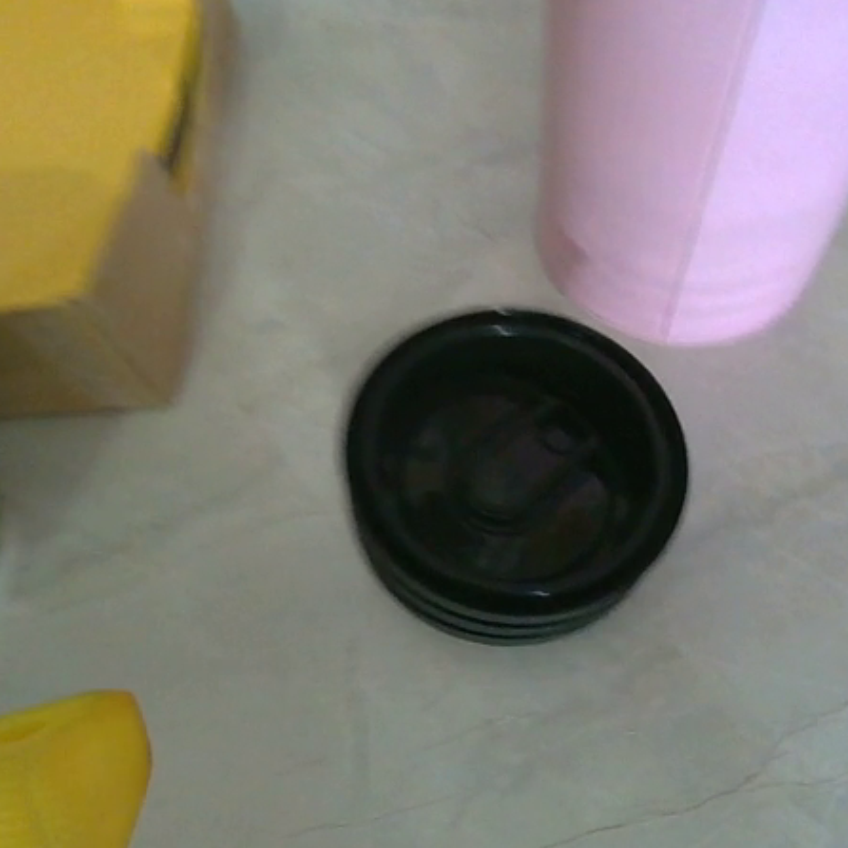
Report the distance the yellow box at (37, 160) lies ahead of the fingertips along the gripper's heading.
A) 20.7 cm
B) 72.8 cm
C) 31.5 cm
D) 47.9 cm
A) 20.7 cm

Can you confirm the jaws are lined up with the pink cup at (721, 160) to within 4 cm?
A) Yes
B) No
B) No

Lateral offset, tool tip to the yellow box at (37, 160)?
A) right by 16.5 cm
B) left by 16.5 cm
B) left by 16.5 cm

What is the depth gap between the gripper fingertips and the pink cup at (721, 160), along the approach direction only?
A) 14.1 cm
B) 27.4 cm
A) 14.1 cm

